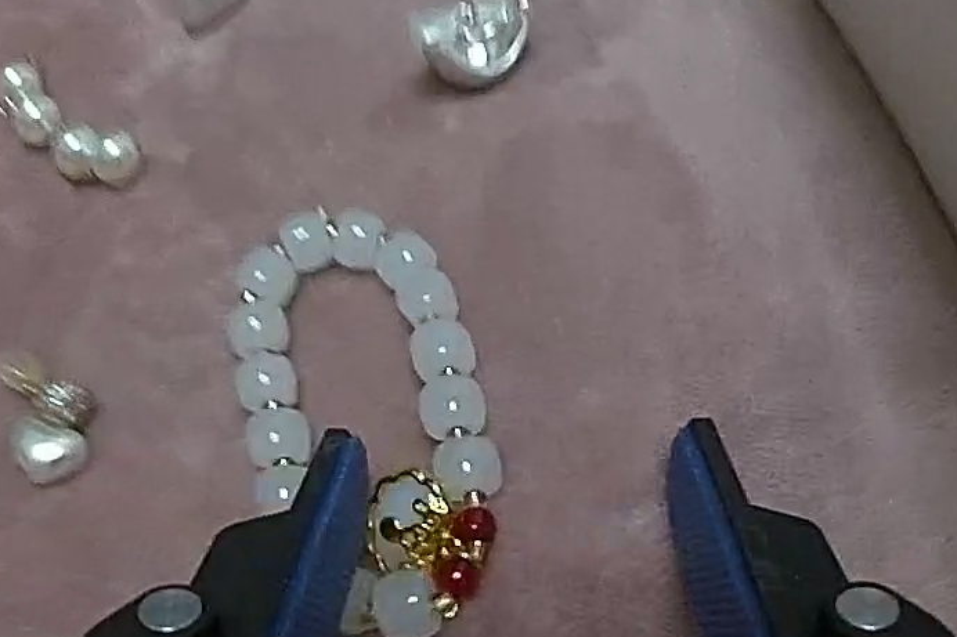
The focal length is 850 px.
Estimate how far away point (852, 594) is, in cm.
7.5
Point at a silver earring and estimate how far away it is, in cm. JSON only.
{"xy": [470, 42], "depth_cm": 17.3}
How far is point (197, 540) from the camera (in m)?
0.116
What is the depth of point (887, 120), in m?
0.172
